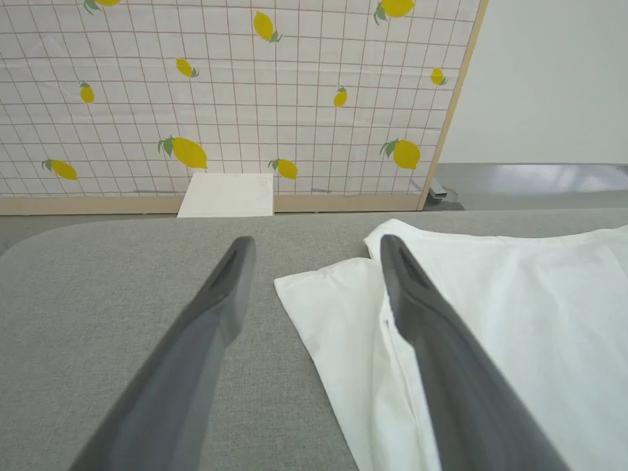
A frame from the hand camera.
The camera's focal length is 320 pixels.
1. What's the range from the camera to the spot at pixel <428, 106> (mm)? Roughly is fine.
818 millimeters
2. The spot at pixel <585, 297> closer than 100 millimeters to the lens? (Y/N)
N
3. how far away is the spot at pixel <131, 165> from the camera in this shot
[mm] Roughly is fine.
842 millimeters
